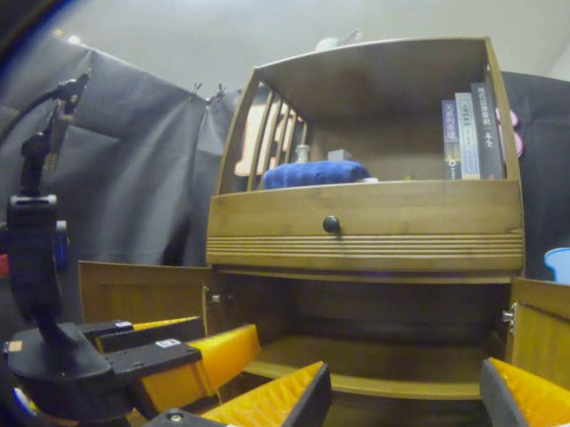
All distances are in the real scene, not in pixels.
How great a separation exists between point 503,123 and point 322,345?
637mm

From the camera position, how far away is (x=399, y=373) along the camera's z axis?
0.41 metres

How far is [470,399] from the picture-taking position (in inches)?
11.25

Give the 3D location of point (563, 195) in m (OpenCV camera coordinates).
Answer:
(0.707, -0.083, 0.498)

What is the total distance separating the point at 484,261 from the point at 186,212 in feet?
3.03

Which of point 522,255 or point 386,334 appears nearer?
point 522,255

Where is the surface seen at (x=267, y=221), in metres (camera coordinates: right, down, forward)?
(-0.028, 0.013, 0.469)

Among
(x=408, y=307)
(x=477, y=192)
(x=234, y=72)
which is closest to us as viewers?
(x=477, y=192)

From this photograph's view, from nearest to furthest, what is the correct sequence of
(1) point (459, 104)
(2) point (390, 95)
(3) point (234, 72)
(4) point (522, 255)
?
(4) point (522, 255) → (1) point (459, 104) → (2) point (390, 95) → (3) point (234, 72)

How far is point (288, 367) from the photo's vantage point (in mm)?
486

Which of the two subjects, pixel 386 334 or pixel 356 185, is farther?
pixel 386 334

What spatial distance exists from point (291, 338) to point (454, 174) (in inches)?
22.06

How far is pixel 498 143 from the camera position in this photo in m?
0.39

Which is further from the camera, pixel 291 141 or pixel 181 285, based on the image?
pixel 291 141

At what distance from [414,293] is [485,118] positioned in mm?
461

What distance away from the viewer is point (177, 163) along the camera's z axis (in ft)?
3.32

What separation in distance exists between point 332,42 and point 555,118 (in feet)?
2.34

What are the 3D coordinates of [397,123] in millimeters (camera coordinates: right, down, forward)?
(306, -310, 770)

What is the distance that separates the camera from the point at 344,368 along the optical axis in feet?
1.53

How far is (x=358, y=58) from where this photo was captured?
23.29 inches

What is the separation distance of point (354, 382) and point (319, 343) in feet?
0.67

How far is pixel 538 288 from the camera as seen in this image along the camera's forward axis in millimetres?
195

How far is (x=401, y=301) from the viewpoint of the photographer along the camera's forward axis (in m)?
0.59
